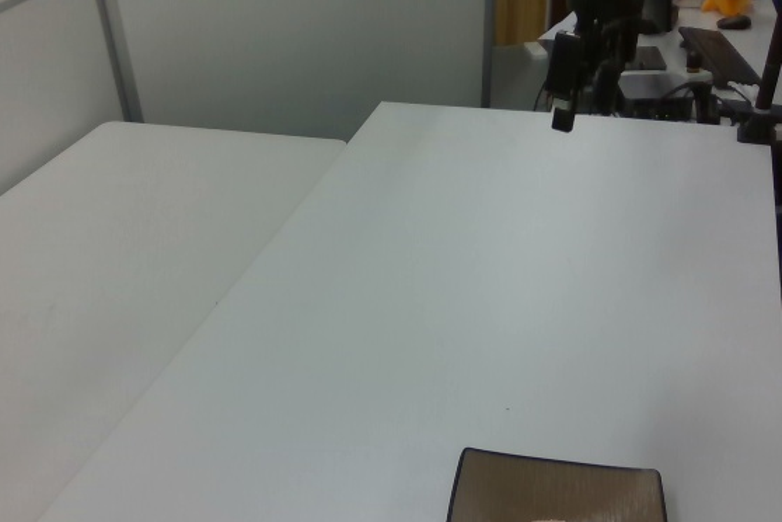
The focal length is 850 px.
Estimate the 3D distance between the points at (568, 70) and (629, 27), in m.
0.126
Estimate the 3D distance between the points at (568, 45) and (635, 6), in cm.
7.6
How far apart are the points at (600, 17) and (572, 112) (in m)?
0.096
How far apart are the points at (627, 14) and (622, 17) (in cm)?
0.5
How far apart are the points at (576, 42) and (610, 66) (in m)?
0.125
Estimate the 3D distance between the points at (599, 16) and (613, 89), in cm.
12.4
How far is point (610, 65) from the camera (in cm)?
93.9
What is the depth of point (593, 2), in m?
0.835
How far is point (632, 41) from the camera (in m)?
0.925
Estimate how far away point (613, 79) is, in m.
0.941
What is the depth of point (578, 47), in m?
0.834
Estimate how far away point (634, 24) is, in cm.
91.2
